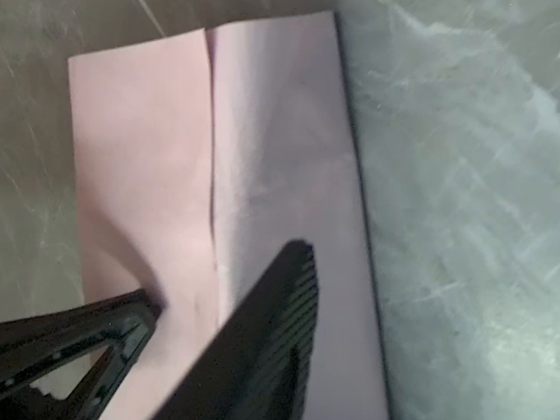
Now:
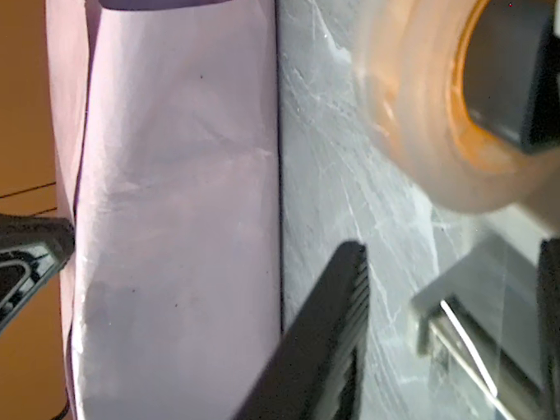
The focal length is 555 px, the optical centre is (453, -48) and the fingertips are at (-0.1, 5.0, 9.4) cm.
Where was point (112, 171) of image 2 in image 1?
[248, 175]
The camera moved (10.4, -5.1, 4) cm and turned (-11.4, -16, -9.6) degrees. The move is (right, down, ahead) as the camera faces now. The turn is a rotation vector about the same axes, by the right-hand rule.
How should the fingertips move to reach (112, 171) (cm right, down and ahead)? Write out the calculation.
Same point in image 1: (248, 175)
Lens distortion: small
Without the rotation = (248, 175) rotated by (11.4, 16, 9.6) degrees = (396, 24)
Parallax in x = 396 - 112 = 284 px
Pixels from centre = 396 - 453 = -57 px
Depth = (focal length * move right - pixels from centre * move ahead) / parallax = (555 * 10.4 - (-57) * 4) / 284 = (5772 - (-228)) / 284 = 6000 / 284 = 21.1 cm
Right of the camera ~ -13.0 cm
Down from the camera ~ 7.8 cm
From the fingertips = (right, down, depth) - fingertips = (-13.0, 7.8, 21.1) - (-0.1, 5.0, 9.4) = (-12.9, 2.8, 11.7) cm
Between the fingers? no
